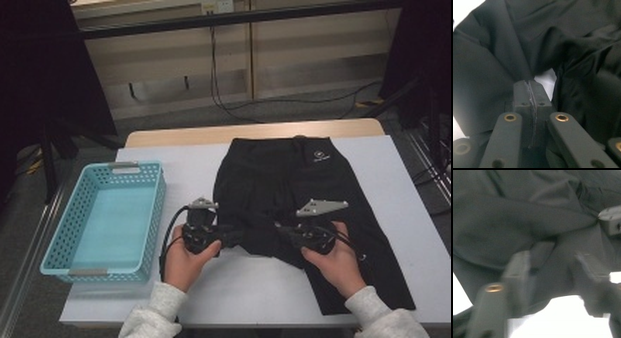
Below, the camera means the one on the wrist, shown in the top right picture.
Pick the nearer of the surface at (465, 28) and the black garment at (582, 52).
black garment at (582, 52)

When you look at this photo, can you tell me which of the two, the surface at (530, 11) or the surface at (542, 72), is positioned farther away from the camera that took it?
surface at (530, 11)

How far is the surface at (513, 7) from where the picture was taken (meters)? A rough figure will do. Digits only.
0.20

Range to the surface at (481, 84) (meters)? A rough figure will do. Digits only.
0.11

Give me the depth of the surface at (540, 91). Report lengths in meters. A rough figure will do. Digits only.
0.09

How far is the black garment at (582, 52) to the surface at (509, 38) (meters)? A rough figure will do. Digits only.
0.06

